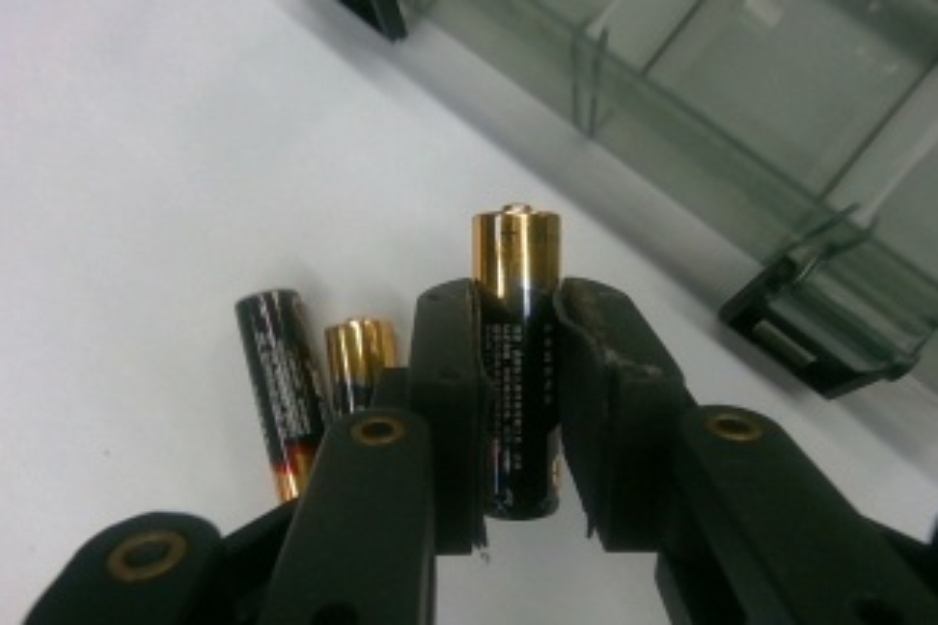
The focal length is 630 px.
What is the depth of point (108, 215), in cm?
15.2
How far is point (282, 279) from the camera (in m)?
0.14
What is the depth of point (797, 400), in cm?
12.8
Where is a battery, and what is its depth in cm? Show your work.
Position in the image: (285, 383)
Edges: (255, 401), (320, 386)
Size in the image = √((320 − 255)² + (401 − 386)²) = 67 px
Actual size ≈ 1.4 cm
Depth = focal length × actual size / size in the image = 630 × 1.4 / 67 = 13.2 cm
